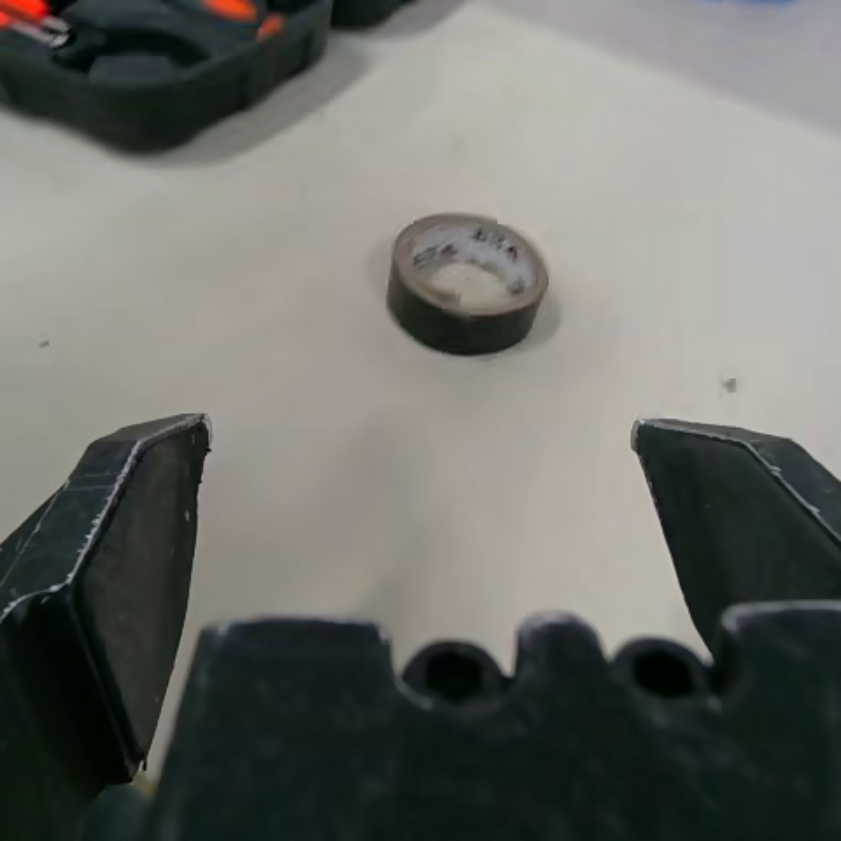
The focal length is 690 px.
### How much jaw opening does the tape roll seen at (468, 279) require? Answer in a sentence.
A gripper closing on the tape roll seen at (468, 279) needs an opening of about 4.9 cm.

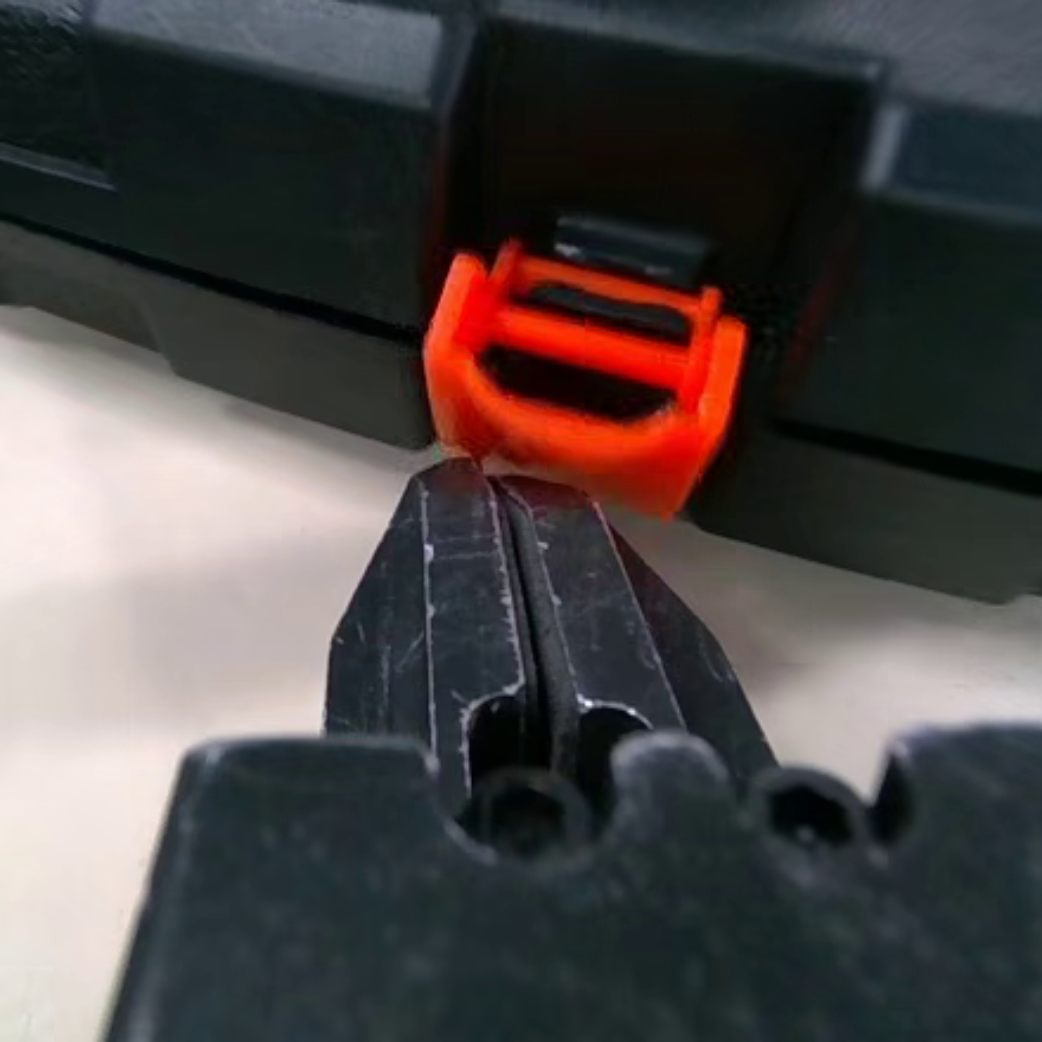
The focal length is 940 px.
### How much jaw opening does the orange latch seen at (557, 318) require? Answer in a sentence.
A gripper closing on the orange latch seen at (557, 318) needs an opening of about 2.8 cm.

